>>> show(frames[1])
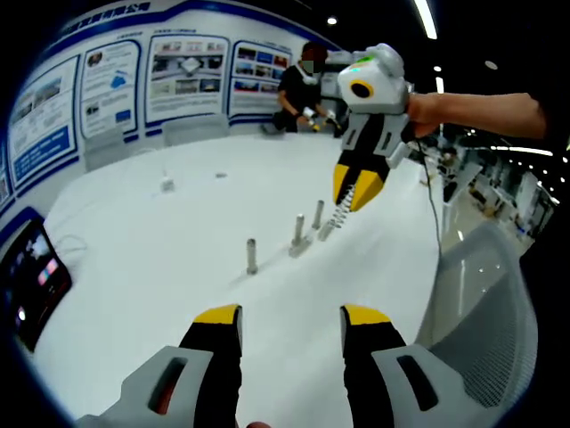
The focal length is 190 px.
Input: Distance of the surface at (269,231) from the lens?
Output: 13.6 in.
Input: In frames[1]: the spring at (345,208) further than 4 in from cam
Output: Yes.
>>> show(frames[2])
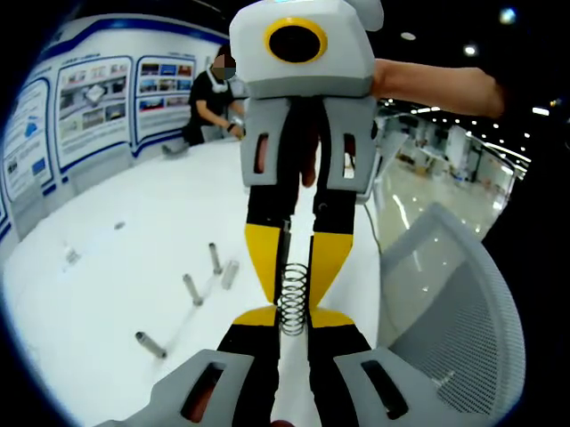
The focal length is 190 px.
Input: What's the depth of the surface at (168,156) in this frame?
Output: 33.8 in.
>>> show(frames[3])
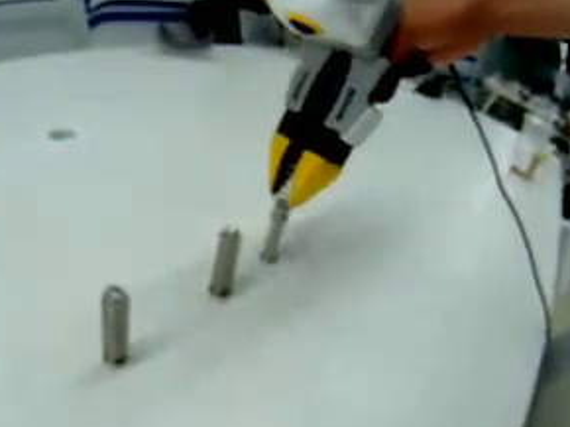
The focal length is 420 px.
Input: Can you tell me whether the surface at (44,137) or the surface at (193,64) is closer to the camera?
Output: The surface at (44,137).
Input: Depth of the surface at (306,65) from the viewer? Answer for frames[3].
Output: 12.5 in.
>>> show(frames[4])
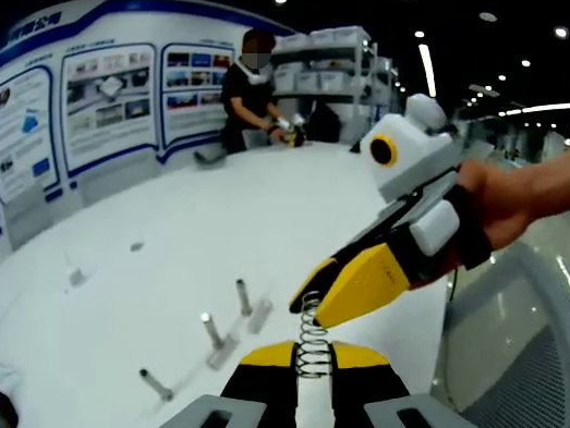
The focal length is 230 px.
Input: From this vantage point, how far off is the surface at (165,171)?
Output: 83.8 in.
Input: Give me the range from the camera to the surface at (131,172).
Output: 35.6 in.
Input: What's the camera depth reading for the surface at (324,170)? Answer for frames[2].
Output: 3.8 in.
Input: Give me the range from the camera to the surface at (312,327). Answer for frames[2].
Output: 3.2 in.
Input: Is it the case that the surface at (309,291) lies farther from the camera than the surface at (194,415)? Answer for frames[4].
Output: Yes.
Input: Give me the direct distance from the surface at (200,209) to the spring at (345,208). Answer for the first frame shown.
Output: 12.1 in.
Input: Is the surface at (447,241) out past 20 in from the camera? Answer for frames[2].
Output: No.
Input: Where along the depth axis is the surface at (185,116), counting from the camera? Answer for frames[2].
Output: 81.2 in.
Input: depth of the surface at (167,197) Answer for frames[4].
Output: 28.8 in.
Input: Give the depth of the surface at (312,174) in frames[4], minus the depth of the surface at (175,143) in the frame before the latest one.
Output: 15.1 in.
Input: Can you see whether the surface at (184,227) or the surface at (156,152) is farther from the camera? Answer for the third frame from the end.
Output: The surface at (156,152).
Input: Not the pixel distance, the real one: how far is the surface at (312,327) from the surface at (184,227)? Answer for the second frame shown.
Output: 15.1 in.
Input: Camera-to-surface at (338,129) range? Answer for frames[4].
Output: 91.3 in.
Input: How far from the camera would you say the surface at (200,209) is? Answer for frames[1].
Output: 14.9 in.
